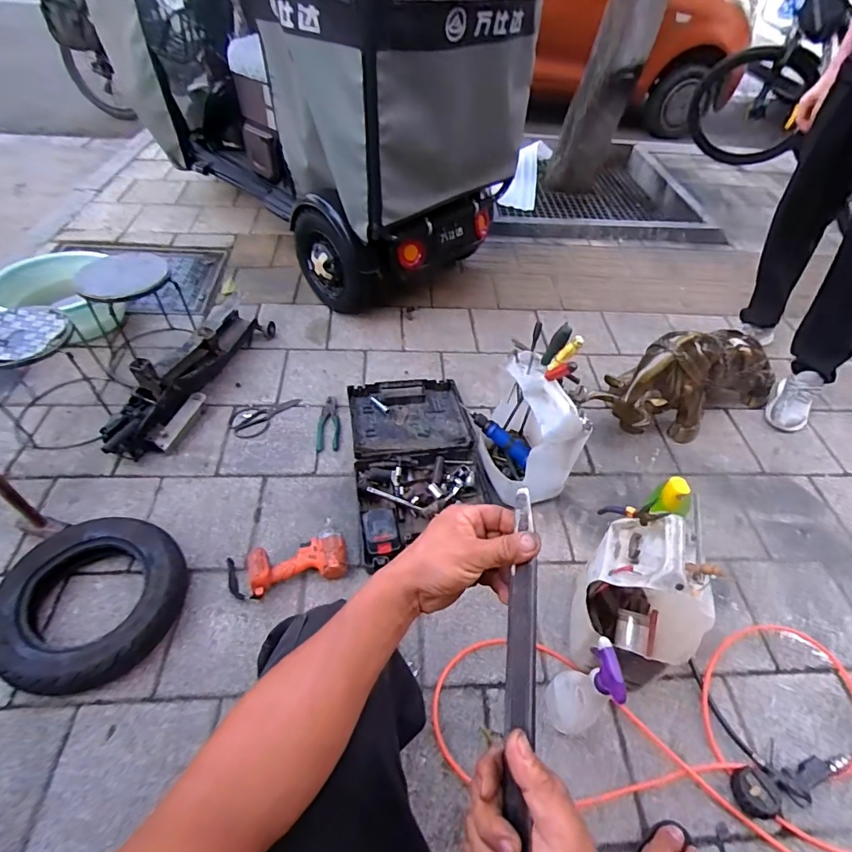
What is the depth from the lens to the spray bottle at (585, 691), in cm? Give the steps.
Opposite edges: (550, 723), (619, 664)
True span parallel to the image plane: about 15.3 cm
Span in the image = sqrt((619 - 550)^2 + (723 - 664)^2) = 91 px
Focal length: about 470 px
Distance from the camera = focal length * true span / span in the image = 470 * 15.3 / 91 = 79.0 cm
